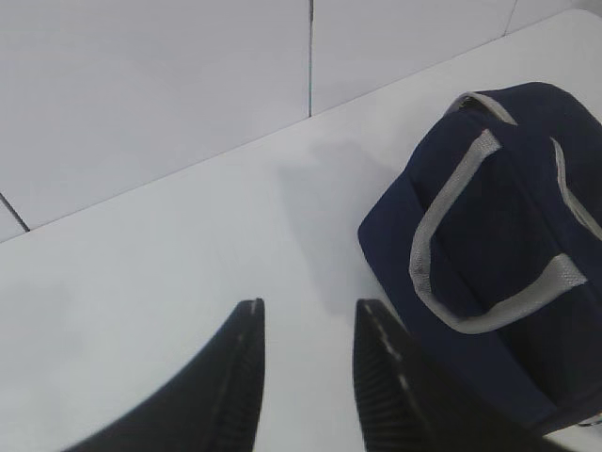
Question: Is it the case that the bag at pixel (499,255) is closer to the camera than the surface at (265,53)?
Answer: yep

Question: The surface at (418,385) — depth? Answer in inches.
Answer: 3.1 inches from the camera.

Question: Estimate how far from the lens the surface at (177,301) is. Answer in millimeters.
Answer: Approximately 491 millimeters.

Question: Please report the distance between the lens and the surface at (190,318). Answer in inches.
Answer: It's 18.8 inches away.

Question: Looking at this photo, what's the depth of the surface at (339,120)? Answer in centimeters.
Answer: It's 68.9 centimeters away.

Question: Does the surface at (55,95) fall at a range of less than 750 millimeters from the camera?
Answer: yep

